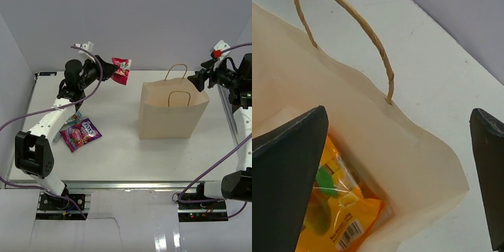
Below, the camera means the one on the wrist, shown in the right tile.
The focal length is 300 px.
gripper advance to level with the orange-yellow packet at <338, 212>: 36 mm.
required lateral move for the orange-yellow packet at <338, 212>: Left.
